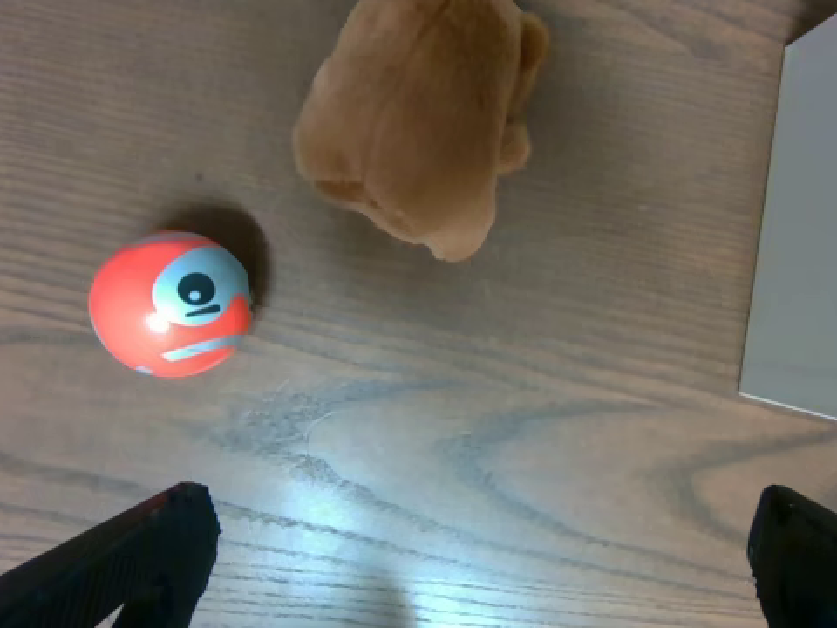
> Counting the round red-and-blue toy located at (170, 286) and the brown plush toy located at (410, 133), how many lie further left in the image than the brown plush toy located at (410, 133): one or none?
One
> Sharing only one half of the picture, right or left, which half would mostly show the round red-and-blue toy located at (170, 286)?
Left
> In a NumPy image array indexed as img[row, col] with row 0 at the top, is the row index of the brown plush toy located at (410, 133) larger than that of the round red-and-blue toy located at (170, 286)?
No
